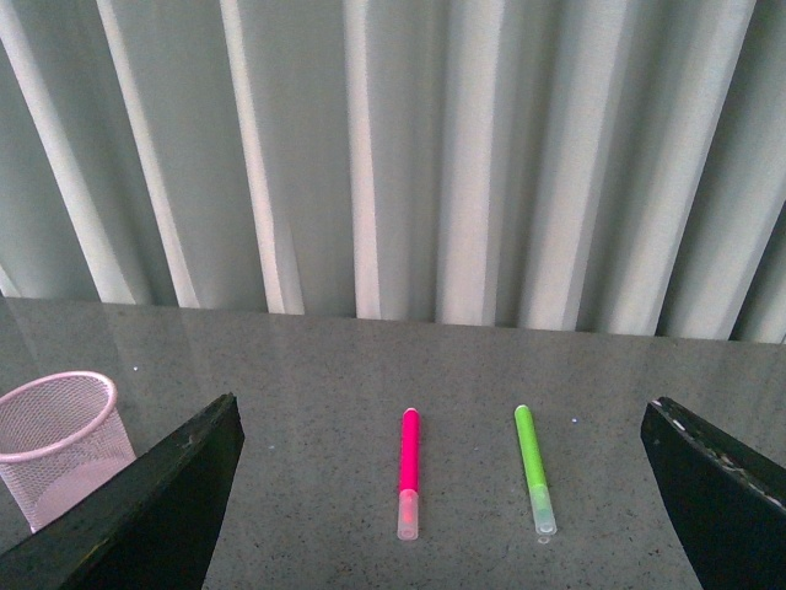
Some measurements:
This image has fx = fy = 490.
What's the distance between the gripper's fingertips and the pink pen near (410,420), in m? Number only.
Answer: 0.379
Which direction, left or right, aligns the end effector with the green marker?
Answer: right
How far is the green marker from the tool's pointing line, up or down, in the wrist camera image, in m?
Answer: down 0.263
How far does the TCP still need to travel forward to reach the level of the green marker, in m? Number only.
Answer: 0.230
